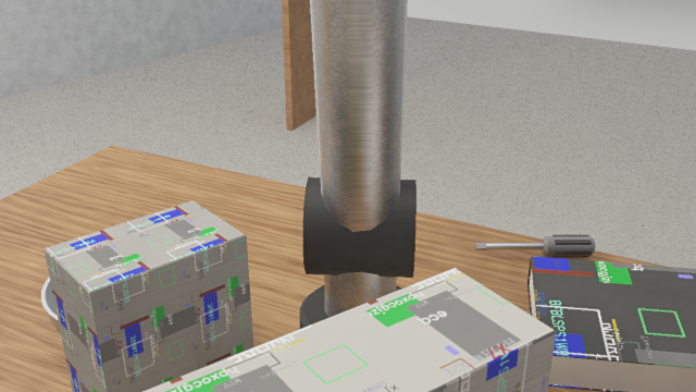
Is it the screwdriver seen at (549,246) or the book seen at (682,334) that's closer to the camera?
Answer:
The book
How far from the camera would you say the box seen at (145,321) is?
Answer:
47 cm
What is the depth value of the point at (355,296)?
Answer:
63 cm
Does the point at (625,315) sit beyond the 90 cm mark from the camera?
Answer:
No
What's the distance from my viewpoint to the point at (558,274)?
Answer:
73 cm
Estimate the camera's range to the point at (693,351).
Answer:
62 cm
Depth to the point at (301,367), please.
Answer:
31 cm
